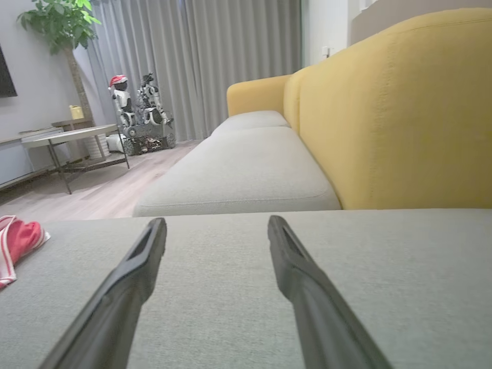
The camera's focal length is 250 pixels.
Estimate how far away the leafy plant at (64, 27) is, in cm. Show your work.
Actual size ≈ 71.8 cm
Opposite edges: (22, 27), (91, 27)
Apparent size = 91 − 22 = 69 px
Distance = focal length × actual size ÷ apparent size = 250 × 71.8 ÷ 69 = 260.1 cm
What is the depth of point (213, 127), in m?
3.731
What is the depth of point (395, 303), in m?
0.230
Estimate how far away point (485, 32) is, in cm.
37.6
